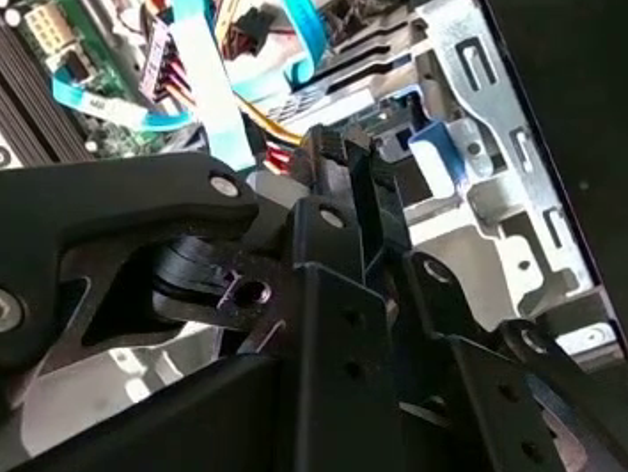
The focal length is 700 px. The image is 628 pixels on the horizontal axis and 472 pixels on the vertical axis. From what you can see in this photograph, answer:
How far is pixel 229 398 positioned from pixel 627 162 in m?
0.114

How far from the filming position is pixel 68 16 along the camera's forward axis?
0.309 metres

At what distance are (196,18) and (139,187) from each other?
6.1 cm

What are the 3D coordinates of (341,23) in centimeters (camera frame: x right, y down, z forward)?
(1.1, -8.2, 27.2)

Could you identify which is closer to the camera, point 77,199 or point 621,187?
point 77,199

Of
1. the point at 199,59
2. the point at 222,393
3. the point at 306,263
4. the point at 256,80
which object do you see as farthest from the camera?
the point at 256,80

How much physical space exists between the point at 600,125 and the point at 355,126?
2.37 inches

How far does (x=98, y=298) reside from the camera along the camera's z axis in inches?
3.84

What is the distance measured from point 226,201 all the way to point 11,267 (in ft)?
0.130

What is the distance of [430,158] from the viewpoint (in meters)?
0.171

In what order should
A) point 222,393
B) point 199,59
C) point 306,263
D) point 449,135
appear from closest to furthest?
point 222,393, point 306,263, point 199,59, point 449,135

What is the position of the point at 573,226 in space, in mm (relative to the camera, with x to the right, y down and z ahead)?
(62, -2, 168)

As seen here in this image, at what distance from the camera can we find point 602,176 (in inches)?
6.18

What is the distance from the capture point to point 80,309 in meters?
0.094

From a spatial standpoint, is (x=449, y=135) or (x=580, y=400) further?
(x=449, y=135)

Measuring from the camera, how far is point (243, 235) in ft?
0.379

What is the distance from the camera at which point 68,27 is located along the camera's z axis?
309 millimetres

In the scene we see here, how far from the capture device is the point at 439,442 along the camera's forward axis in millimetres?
91

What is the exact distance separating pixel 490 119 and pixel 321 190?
0.155 ft

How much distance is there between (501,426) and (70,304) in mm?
58

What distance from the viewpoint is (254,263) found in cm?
11.3

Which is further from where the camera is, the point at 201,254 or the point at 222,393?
the point at 201,254

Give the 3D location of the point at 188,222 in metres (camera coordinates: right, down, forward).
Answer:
(-0.019, -0.002, 0.104)
